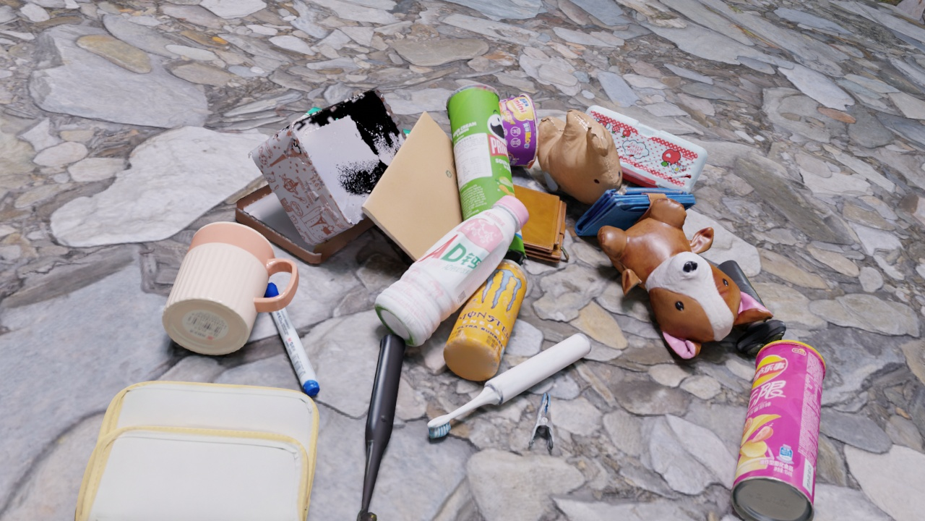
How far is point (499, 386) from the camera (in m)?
0.655
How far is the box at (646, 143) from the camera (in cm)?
105.5
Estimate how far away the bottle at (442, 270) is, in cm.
70.9
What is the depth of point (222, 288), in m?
0.600
